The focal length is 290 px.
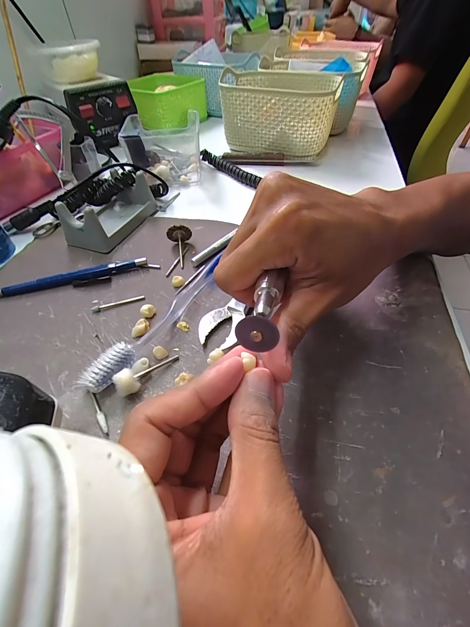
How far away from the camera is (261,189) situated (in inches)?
5.75

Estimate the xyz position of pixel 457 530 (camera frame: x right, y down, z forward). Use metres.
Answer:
(0.103, 0.101, 0.133)

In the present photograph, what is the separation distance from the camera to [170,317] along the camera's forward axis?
213 millimetres

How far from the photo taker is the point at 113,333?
0.22m

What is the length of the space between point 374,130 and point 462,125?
0.75 meters

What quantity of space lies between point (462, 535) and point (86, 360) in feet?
0.76

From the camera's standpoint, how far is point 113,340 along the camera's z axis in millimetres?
213

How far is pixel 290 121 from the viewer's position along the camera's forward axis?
1.264ft

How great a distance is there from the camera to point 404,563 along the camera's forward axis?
0.13 m

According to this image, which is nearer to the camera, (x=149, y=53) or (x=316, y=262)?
(x=316, y=262)

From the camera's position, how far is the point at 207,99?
55.7 cm

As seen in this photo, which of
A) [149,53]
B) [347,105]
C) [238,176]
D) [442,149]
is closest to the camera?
[238,176]

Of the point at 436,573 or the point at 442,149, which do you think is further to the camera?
the point at 442,149

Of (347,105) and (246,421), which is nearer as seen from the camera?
(246,421)

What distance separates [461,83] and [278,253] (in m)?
1.08

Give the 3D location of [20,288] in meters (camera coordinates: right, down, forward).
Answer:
(-0.184, -0.021, 0.247)

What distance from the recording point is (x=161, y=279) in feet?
0.84

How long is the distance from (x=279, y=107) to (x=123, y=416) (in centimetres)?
41.2

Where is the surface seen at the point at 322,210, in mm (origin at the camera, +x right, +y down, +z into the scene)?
(43, -51, 141)

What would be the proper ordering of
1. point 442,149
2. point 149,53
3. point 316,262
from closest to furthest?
1. point 316,262
2. point 149,53
3. point 442,149

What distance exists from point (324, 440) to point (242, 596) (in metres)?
0.10

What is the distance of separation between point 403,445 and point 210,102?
649mm

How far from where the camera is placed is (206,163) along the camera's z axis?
413 mm
